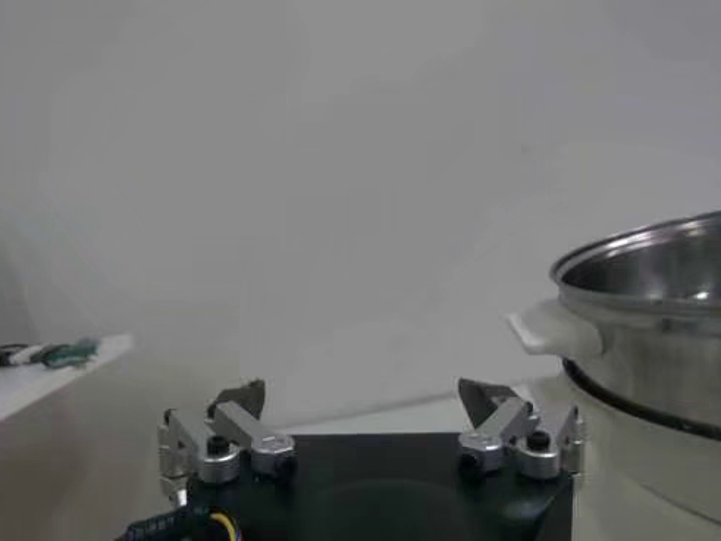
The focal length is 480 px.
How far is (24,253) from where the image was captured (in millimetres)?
706

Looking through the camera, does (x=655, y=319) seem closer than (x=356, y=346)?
Yes

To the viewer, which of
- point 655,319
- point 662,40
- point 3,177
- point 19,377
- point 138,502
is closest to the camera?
point 655,319

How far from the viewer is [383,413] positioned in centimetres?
70.8

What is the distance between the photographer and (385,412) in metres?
0.712

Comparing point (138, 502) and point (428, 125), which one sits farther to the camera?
point (138, 502)

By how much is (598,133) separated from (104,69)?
67.6 centimetres

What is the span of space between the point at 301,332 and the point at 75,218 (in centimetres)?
37.6

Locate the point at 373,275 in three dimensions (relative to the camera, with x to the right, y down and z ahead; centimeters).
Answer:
(1.8, 0.7, 69.1)

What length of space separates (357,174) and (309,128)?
0.090 m

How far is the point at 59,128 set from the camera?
2.205 ft

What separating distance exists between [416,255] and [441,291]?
0.209 ft

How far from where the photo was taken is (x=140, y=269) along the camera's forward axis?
2.305 ft

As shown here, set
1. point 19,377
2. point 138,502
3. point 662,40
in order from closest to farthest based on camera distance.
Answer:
point 19,377 < point 662,40 < point 138,502

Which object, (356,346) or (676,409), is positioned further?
(356,346)

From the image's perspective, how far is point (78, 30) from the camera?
25.62 inches

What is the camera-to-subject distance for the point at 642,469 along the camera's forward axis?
0.295 meters

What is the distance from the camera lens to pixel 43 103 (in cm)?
66.7

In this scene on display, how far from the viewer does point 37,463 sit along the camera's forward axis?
30.25 inches

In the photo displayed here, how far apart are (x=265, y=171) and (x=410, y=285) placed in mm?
260

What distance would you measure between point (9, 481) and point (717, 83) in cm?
120.7

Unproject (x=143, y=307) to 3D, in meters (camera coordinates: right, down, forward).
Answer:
(-0.330, 0.057, 0.713)

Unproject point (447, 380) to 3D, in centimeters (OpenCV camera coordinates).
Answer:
(12.7, 16.1, 71.6)
